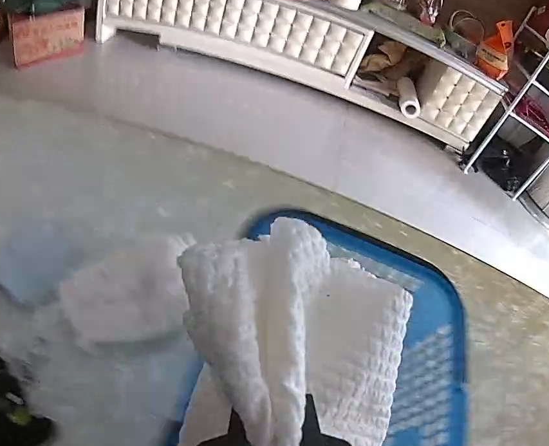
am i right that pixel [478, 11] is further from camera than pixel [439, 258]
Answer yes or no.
yes
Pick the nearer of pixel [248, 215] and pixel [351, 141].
pixel [248, 215]
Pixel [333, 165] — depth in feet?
4.2
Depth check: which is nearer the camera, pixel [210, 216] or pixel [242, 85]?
pixel [210, 216]
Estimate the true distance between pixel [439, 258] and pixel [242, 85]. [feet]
3.9
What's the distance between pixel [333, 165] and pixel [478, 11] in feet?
3.4
